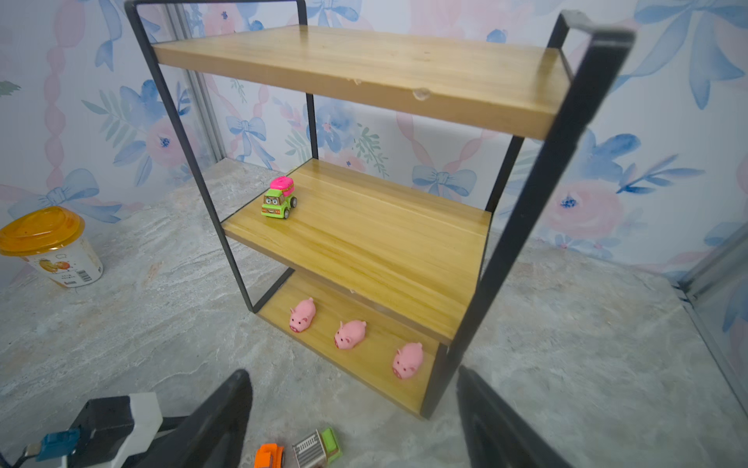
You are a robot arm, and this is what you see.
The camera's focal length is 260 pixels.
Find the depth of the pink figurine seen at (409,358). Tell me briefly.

About 34.5 cm.

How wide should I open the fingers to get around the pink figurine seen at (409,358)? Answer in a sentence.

I'd put it at 3.9 cm.

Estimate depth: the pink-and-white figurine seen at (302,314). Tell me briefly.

Approximately 39.0 cm.

